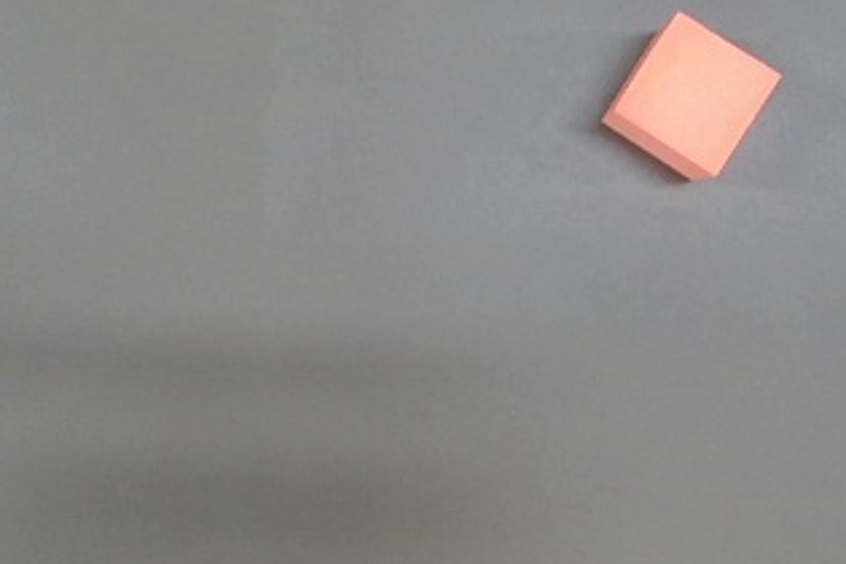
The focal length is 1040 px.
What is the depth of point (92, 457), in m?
0.613
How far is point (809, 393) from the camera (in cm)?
59.0
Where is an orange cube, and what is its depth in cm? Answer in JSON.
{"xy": [694, 92], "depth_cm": 51.9}
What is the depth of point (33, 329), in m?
0.607
